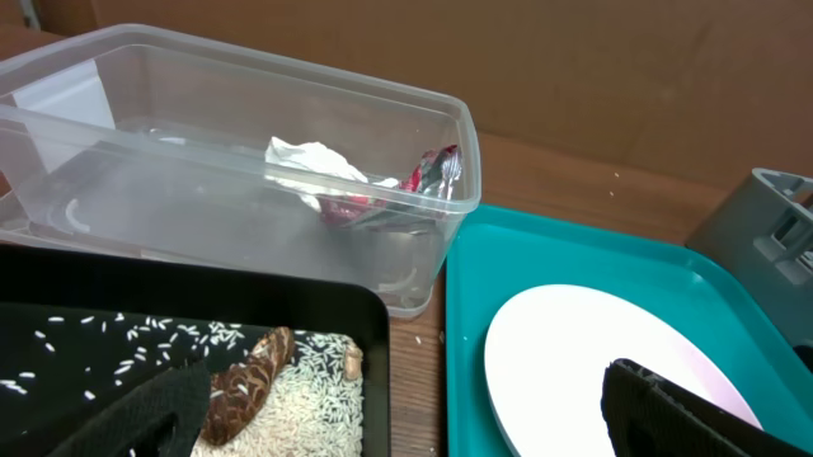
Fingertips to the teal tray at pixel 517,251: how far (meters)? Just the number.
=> 0.317
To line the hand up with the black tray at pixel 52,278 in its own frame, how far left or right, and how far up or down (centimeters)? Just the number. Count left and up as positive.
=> [20.7, -5.9]
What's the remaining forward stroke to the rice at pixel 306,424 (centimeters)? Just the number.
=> 8.4
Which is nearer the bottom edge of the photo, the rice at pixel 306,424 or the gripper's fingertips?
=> the rice at pixel 306,424
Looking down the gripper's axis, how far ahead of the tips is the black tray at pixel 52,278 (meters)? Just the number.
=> 0.130
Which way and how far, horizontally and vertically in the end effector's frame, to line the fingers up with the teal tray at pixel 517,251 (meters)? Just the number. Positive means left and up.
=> [-0.105, -0.120]
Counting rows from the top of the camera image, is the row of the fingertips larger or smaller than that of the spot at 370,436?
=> smaller
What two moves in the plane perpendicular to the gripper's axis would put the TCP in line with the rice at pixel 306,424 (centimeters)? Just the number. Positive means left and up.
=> [5.5, -12.3]
